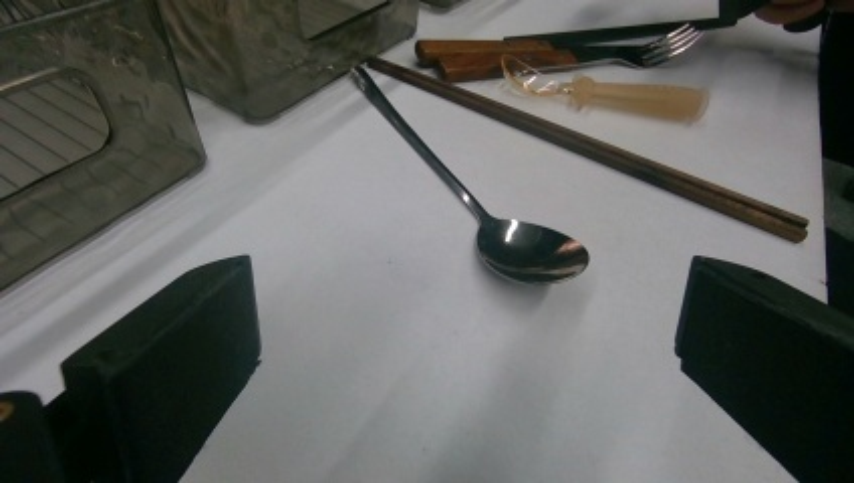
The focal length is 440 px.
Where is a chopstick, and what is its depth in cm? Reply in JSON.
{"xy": [709, 196], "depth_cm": 22.0}
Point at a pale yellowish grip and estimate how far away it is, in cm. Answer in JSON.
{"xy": [673, 103], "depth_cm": 26.1}
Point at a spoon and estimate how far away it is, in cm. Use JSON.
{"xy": [528, 252], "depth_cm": 17.2}
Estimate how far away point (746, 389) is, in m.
0.07
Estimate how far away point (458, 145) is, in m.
0.23
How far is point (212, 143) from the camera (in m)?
0.21
